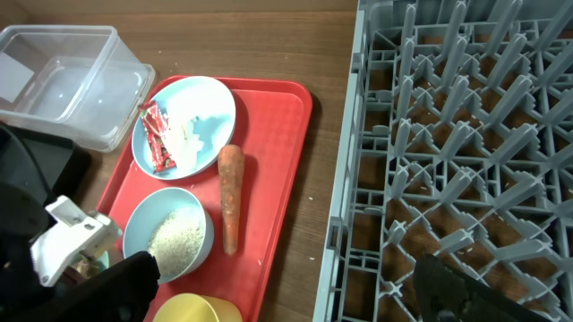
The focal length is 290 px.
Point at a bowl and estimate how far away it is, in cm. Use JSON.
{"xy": [170, 199], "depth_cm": 39.3}
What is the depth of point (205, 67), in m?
0.527
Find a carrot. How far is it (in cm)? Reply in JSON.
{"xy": [231, 156], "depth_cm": 39.0}
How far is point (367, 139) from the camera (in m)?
0.373
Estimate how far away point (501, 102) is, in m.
0.308
